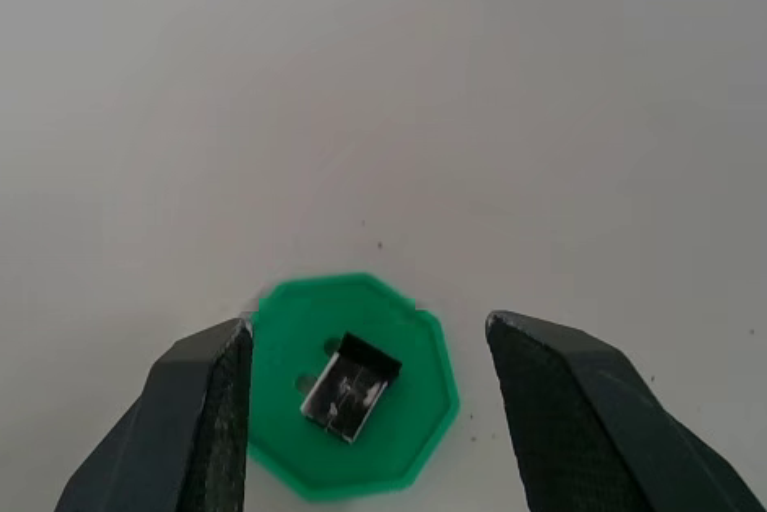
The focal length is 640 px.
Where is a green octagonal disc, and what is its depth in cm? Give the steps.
Position in the image: (302, 320)
Edges: (353, 274), (353, 494)
Span in the image = 494 - 274 = 220 px
True span: about 4.7 cm
Distance = focal length * true span / span in the image = 640 * 4.7 / 220 = 13.7 cm
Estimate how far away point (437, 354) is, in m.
0.13
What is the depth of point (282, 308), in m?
0.14
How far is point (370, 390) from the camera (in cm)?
12.6
